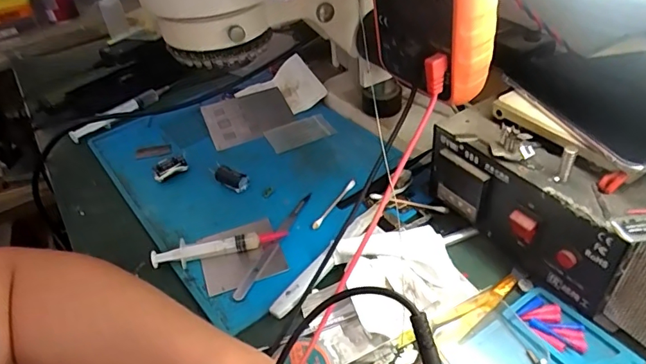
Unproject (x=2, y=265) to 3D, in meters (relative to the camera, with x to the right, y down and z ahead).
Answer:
(-0.222, 0.058, 0.328)

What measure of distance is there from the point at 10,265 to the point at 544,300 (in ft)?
1.244

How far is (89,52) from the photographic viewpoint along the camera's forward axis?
29.22 inches

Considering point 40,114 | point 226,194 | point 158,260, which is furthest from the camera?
point 40,114

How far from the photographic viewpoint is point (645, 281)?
11.28 inches

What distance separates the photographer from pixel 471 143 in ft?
1.183

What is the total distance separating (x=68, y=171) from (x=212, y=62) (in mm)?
262

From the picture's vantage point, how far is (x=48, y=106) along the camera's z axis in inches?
24.46

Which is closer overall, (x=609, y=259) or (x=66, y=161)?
(x=609, y=259)

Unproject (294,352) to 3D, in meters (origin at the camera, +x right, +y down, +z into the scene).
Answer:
(-0.019, 0.113, 0.315)

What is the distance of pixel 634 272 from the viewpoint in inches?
11.49

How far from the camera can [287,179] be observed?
0.476 m

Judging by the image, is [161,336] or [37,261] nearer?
[161,336]

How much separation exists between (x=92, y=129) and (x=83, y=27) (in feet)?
1.171

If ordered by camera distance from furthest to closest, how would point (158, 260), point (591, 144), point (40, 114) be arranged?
1. point (40, 114)
2. point (158, 260)
3. point (591, 144)

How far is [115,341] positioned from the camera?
0.924 feet

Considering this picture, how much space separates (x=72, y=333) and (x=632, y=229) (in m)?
0.338

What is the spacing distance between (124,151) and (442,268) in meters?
0.381

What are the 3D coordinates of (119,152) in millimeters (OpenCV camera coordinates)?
(-235, -35, 548)

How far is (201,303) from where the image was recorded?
37.4cm

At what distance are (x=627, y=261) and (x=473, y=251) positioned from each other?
0.403ft

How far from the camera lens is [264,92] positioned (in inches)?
24.09

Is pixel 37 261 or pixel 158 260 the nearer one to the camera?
pixel 37 261
